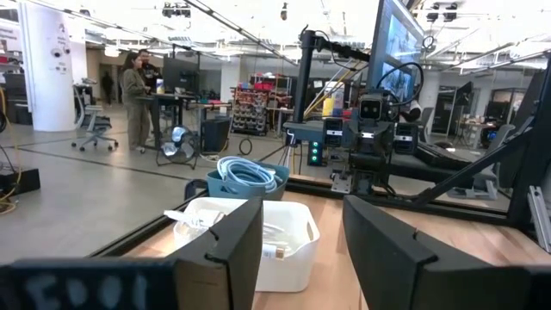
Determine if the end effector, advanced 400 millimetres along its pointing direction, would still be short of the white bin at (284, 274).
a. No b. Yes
a.
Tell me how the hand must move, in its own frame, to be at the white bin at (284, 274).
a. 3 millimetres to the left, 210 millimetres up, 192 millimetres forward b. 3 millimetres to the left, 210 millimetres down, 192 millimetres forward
b.
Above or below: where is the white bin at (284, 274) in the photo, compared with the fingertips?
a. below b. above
a.
